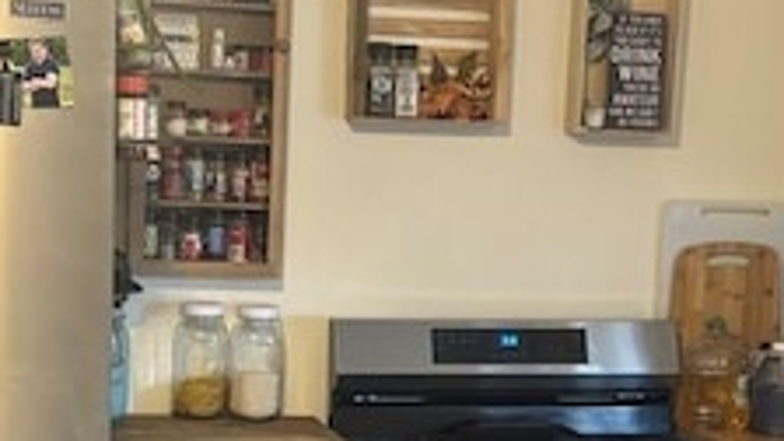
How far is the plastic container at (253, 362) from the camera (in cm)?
325.4
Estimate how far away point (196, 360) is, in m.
3.258
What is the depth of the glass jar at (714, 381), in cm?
346.1
